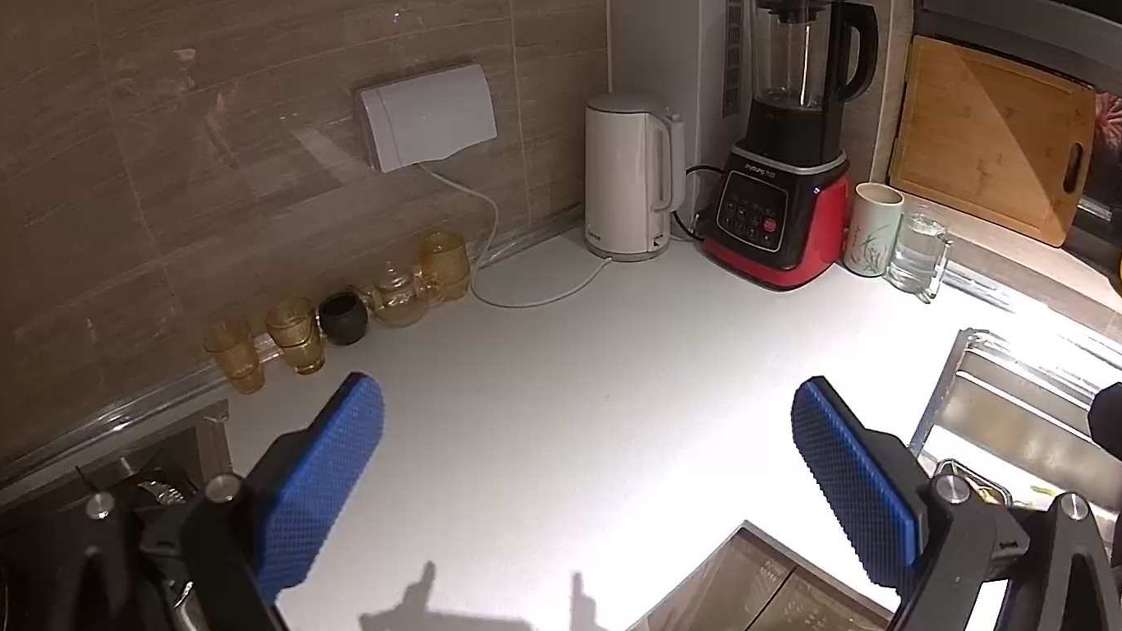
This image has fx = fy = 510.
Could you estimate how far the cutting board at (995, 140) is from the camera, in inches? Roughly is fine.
About 26 in.
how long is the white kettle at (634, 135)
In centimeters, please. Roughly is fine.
About 27 cm.
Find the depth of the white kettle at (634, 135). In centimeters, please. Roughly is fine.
About 74 cm.
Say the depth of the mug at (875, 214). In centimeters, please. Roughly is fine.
About 70 cm.
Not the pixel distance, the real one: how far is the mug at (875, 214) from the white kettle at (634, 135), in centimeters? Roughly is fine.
About 40 cm.
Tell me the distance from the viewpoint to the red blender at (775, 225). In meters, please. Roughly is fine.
About 0.71 m.
